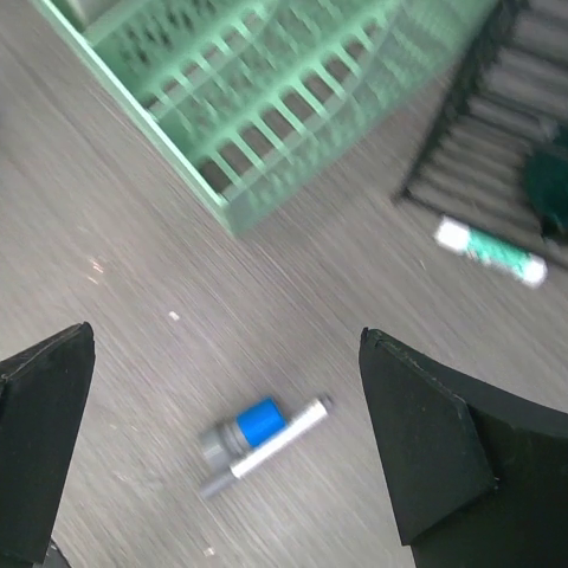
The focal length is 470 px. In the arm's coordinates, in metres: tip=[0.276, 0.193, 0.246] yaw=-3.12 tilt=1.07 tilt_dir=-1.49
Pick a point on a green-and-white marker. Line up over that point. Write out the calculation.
Green-and-white marker: at (460, 239)
Spot straight below the gripper: (257, 360)
Offset right in the picture ≈ 0.157 m
Offset up in the picture ≈ 0.091 m
Picture right, in the arm's axes = (cos(yaw), sin(yaw)) = (cos(-3.12), sin(-3.12)) = (-1.000, -0.022)
Picture up, in the arm's axes = (-sin(yaw), cos(yaw)) = (0.022, -1.000)
Move = offset right * picture right + offset up * picture up = 0.157 * (-1.000, -0.022) + 0.091 * (0.022, -1.000) = (-0.155, -0.094) m
Target = tip + move = (0.276, 0.193) + (-0.155, -0.094) = (0.121, 0.099) m
Length of the move = sqrt((-0.155)^2 + (-0.094)^2) = 0.181 m
Already lined up (within 0.02 m)? 0.181 >= 0.02, so no
